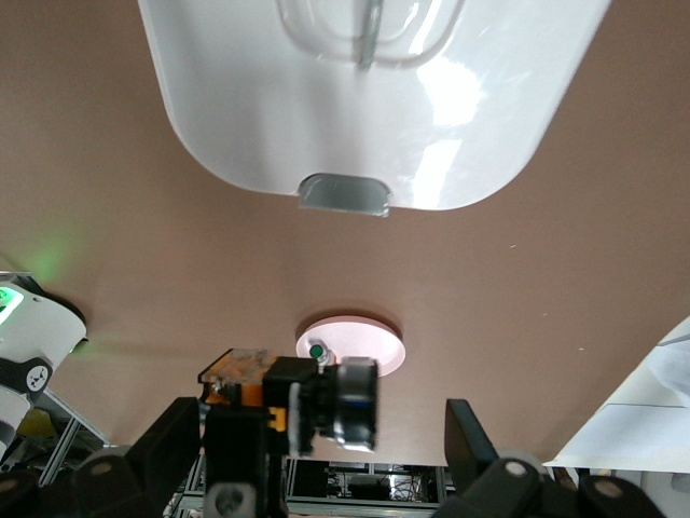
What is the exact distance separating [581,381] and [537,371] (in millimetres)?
97

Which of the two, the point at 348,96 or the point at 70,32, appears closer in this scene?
the point at 348,96

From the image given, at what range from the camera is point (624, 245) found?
1.713ft

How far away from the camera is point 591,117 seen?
40.3 centimetres

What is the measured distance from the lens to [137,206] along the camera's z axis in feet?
1.68

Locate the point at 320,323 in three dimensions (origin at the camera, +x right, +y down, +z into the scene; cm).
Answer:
(-4.3, 9.3, 65.7)

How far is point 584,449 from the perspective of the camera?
102.5cm

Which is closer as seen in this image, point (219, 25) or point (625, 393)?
point (219, 25)

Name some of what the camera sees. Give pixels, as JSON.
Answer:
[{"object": "switch", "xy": [317, 351]}]

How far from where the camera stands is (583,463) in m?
1.09

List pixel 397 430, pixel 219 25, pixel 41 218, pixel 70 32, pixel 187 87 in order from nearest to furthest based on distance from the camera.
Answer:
1. pixel 219 25
2. pixel 187 87
3. pixel 70 32
4. pixel 41 218
5. pixel 397 430

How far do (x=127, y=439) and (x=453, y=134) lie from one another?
1.23 metres

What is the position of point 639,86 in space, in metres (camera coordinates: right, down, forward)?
(0.267, -0.162, 0.379)

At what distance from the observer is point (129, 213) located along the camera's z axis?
20.48 inches

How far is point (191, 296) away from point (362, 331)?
271 millimetres

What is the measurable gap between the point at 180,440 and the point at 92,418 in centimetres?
111.1

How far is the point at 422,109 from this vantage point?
0.24 m

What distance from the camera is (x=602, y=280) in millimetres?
571
